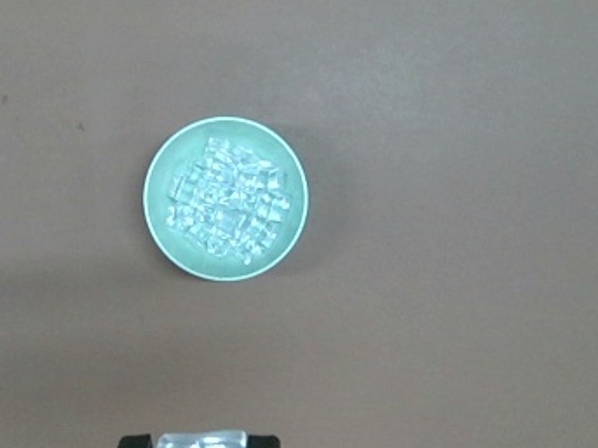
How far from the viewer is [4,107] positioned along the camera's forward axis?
576 mm

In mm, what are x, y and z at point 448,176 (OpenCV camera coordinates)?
(132, -42, 614)

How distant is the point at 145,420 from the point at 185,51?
33.8 cm

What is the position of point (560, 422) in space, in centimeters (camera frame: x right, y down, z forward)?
(24.3, 18.5, 64.7)

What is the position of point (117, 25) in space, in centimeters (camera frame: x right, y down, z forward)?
(-15.8, -17.4, 57.8)

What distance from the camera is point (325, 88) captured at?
0.598 m

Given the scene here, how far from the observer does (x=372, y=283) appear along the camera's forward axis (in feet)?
2.030

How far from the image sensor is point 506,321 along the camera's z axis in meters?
0.633

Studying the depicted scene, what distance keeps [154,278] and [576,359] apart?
0.395m

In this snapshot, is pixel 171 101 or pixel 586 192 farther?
pixel 586 192

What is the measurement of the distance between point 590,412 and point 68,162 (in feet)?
1.743

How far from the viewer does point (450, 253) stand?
622mm

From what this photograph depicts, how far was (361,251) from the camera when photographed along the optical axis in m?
0.615

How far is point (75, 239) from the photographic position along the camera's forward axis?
0.593 meters

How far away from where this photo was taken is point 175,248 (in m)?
0.563

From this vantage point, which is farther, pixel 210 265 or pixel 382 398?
pixel 382 398

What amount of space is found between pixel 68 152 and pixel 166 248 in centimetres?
12.9

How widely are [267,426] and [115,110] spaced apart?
31.9 centimetres

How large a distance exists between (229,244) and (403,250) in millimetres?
159

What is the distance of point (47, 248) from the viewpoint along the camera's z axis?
1.941 ft

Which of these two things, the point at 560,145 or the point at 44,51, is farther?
the point at 560,145
